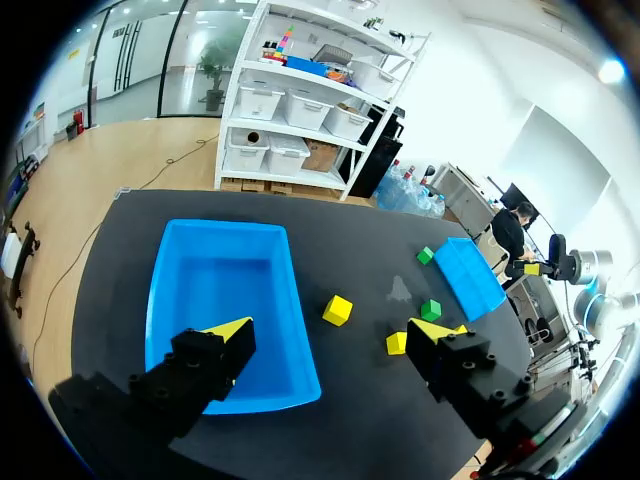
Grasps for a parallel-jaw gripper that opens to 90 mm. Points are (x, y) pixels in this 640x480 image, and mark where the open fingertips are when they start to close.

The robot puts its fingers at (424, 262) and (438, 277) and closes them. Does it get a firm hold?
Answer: No

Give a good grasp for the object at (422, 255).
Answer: [[416, 250], [430, 265]]

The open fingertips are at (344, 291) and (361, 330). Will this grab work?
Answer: No

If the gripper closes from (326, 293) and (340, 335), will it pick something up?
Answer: Yes

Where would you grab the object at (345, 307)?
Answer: [[319, 305], [350, 320]]

